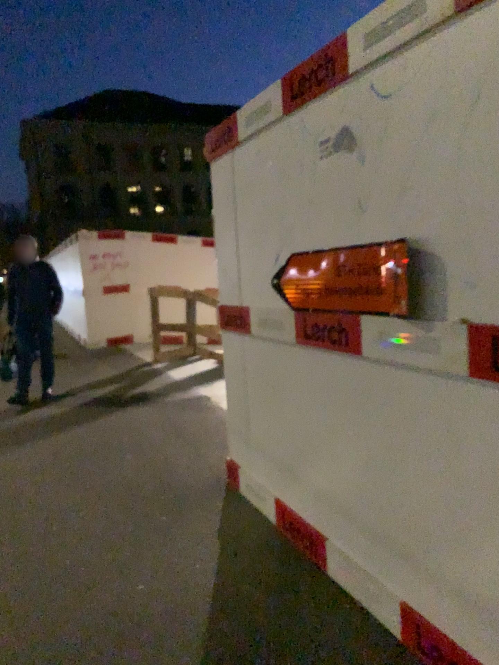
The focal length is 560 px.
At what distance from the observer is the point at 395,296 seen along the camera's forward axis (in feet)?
5.88

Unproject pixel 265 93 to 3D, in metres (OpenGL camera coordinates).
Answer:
(0.08, 1.05, -2.53)

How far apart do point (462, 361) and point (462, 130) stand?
24.4 inches

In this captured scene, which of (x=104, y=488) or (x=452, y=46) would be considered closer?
(x=452, y=46)

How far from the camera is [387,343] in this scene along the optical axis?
189 cm

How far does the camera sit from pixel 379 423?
199cm

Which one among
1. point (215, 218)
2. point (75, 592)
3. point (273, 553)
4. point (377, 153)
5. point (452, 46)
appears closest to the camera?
point (452, 46)

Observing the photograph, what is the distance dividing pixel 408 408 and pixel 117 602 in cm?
145

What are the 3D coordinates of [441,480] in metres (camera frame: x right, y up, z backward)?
(0.59, -0.47, -1.70)

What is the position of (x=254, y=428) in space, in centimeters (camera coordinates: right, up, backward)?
(3, -57, -305)

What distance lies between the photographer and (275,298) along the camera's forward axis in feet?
8.78

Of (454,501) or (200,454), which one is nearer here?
(454,501)

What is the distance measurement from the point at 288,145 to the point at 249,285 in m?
0.79

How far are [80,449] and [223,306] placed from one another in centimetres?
182

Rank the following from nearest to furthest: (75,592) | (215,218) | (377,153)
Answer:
(377,153), (75,592), (215,218)

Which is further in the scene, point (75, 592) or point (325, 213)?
point (75, 592)

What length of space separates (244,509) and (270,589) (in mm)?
752

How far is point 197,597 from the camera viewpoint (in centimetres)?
229

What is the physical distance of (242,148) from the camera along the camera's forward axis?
9.34ft

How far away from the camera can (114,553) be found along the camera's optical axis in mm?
2678

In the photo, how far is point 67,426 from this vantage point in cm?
497

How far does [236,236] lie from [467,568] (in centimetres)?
200

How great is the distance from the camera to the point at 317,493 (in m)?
2.47
